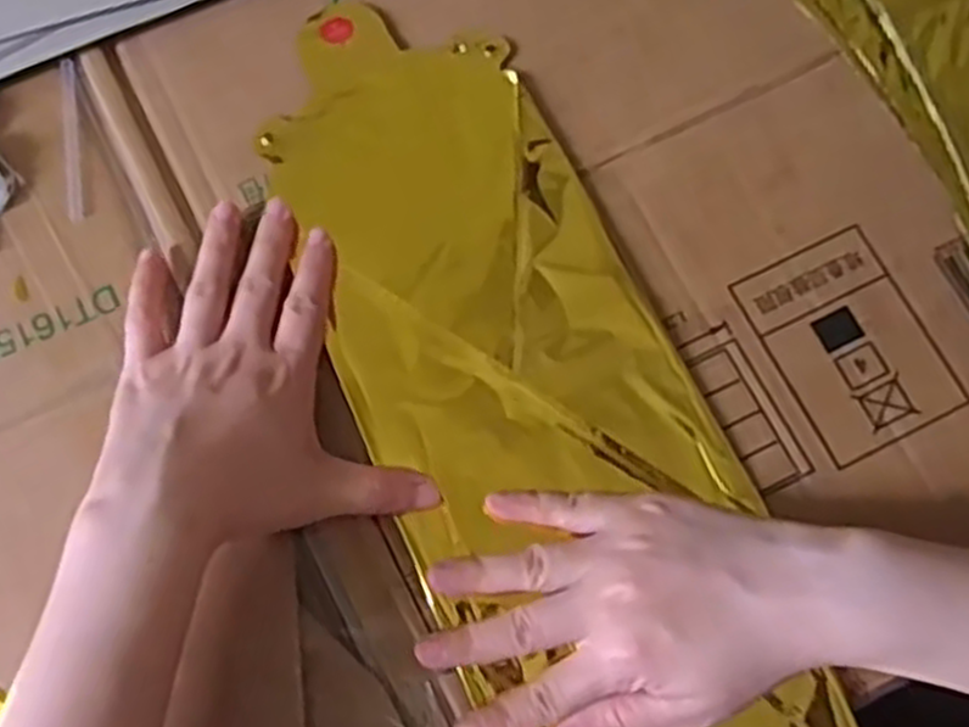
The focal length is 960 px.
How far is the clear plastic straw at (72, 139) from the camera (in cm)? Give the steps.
Endpoints: (69, 57), (76, 223)
True span ~ 7.4 cm
Span in the image = sqrt((76 - 69)**2 + (223 - 57)**2) = 166 px
Distance = focal length * true span / span in the image = 960 * 7.4 / 166 = 42.8 cm
